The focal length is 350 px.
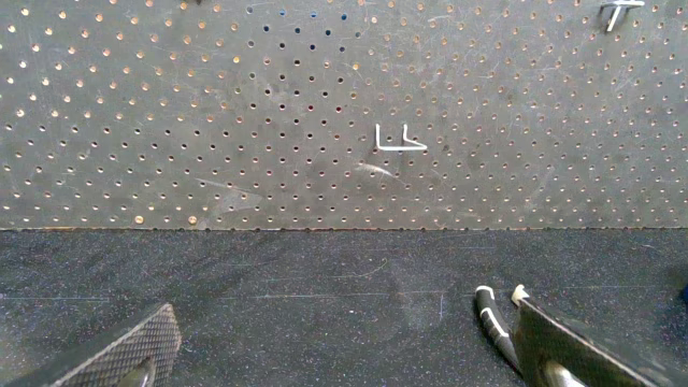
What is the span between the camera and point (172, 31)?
284mm

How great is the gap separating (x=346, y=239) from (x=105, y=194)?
24.5 cm

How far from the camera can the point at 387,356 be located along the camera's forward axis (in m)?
0.257

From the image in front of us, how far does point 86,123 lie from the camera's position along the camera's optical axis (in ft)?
1.007

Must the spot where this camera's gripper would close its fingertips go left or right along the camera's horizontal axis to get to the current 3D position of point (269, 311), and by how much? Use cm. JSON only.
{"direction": "left", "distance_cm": 5.7}

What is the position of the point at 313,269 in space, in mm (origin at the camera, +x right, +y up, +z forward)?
(-23, -71, 332)

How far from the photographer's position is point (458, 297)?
316mm

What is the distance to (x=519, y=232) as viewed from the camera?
1.348 feet

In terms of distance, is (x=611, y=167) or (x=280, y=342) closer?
(x=280, y=342)

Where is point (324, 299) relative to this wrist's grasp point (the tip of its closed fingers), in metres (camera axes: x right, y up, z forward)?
(-0.012, -0.055, 0.204)

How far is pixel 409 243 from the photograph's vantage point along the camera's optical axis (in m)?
0.379

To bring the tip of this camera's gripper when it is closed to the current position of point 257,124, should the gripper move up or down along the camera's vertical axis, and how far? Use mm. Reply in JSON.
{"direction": "up", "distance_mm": 102}

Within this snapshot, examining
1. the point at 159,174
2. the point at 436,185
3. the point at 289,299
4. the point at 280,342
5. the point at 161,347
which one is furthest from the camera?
the point at 436,185

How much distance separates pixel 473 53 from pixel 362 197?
0.569 ft

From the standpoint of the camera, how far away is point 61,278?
29.8 centimetres

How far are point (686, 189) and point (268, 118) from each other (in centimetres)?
47.9

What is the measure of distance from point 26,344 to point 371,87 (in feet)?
1.092

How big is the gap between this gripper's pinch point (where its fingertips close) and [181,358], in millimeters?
200

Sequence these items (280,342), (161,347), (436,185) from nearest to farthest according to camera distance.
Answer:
(161,347)
(280,342)
(436,185)

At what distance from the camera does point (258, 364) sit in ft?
0.799

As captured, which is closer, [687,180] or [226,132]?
[226,132]

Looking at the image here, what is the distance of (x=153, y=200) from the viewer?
13.67 inches

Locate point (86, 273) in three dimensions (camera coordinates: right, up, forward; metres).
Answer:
(-0.222, -0.070, 0.305)

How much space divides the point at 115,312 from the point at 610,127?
494mm

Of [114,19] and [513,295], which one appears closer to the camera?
[114,19]

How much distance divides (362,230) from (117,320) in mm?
242

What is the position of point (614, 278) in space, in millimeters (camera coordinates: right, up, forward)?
(287, -88, 358)
